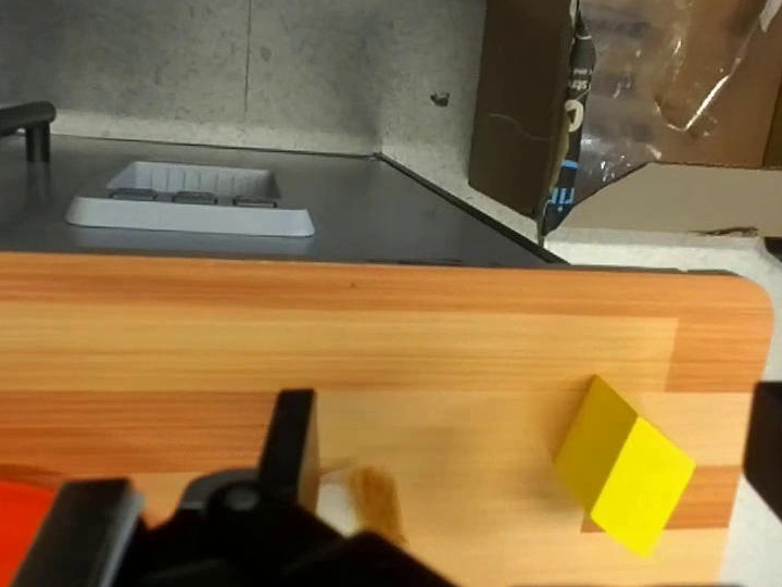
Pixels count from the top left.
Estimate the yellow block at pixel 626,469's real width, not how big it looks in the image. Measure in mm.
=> Around 37 mm
